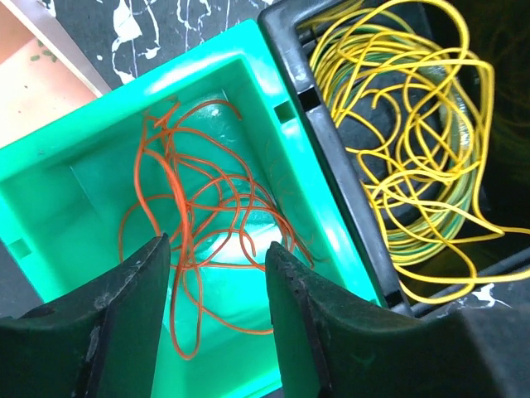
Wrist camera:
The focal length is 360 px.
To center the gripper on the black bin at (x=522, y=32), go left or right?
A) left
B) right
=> B
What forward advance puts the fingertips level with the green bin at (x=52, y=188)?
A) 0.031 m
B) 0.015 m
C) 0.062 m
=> A
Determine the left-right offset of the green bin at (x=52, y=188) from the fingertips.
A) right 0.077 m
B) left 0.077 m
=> B
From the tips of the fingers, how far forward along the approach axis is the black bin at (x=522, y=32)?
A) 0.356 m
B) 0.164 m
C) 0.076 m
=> C
